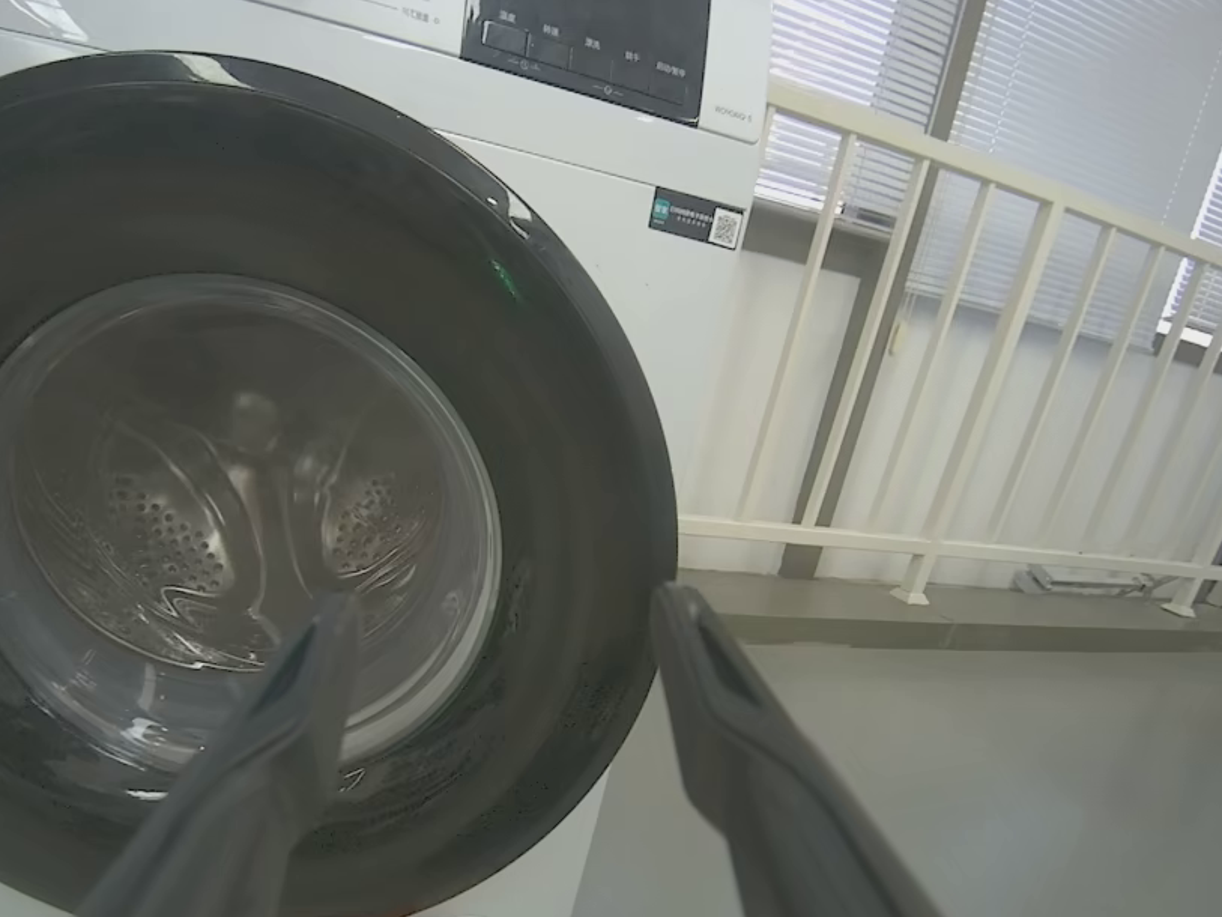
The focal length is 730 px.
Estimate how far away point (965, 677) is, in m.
1.720
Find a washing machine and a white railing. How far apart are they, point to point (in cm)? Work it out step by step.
Washing machine: pixel (175, 277), depth ≈ 38.4 cm
White railing: pixel (1189, 487), depth ≈ 226.0 cm
Offset across the image ≈ 234.5 cm
Depth offset = 226.0 − 38.4 = 187.6 cm
Total distance = √(offset across the image² + depth offset²) = √(234.5² + 187.6²) = 300.3 cm
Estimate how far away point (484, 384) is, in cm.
40.0
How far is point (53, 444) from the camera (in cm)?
44.3
